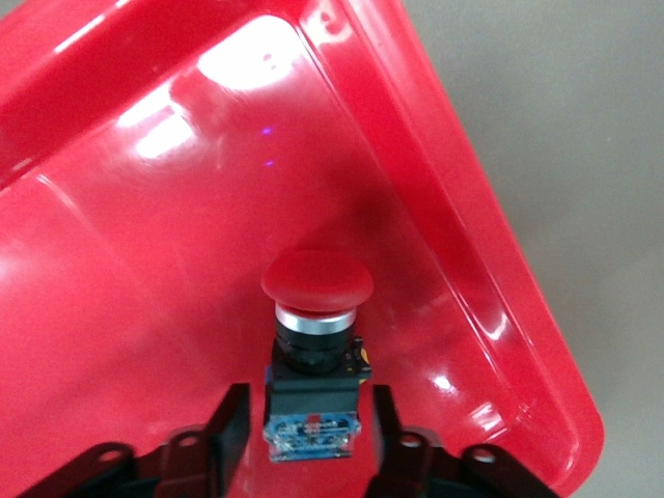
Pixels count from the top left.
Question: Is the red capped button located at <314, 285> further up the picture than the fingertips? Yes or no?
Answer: Yes

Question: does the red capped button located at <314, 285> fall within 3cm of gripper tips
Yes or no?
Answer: No

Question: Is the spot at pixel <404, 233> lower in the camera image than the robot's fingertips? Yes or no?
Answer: No

